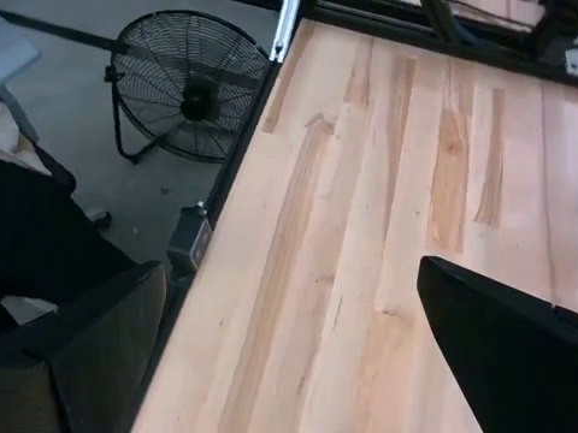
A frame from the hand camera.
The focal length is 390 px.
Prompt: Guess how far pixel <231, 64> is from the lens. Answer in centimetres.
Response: Roughly 109.2 centimetres from the viewpoint.

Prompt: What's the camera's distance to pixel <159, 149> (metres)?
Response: It's about 1.474 metres away.

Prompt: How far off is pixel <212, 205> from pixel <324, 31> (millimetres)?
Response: Just about 345 millimetres.

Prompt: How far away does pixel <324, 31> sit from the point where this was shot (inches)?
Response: That's 23.7 inches.

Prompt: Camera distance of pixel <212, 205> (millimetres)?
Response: The depth is 443 millimetres.

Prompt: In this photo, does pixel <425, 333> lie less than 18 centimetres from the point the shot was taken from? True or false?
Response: false

